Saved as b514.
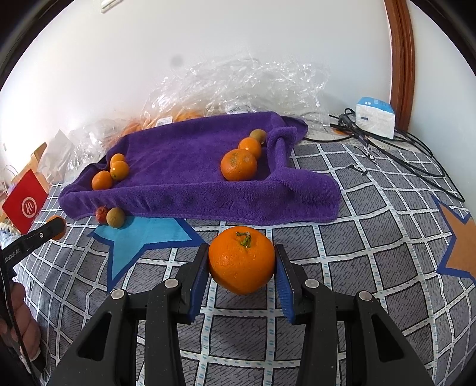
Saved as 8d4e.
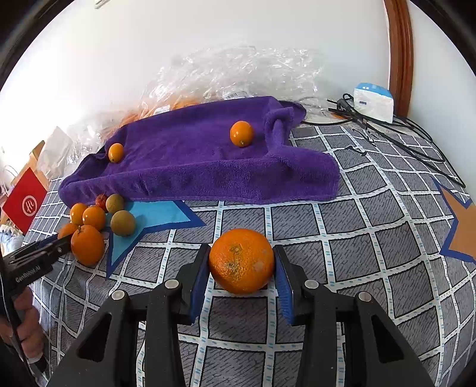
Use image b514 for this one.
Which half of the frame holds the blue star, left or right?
left
